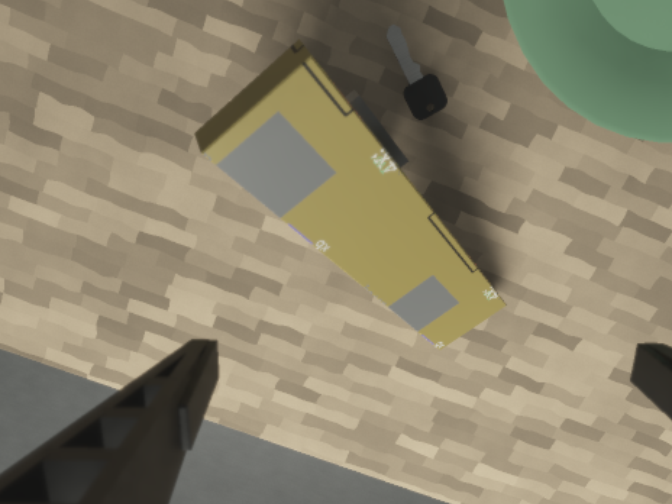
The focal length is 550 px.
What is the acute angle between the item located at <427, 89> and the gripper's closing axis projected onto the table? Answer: 60 degrees
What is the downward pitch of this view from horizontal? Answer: 72 degrees
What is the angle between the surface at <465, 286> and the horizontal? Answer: 34 degrees
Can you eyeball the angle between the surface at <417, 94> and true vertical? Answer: 90 degrees
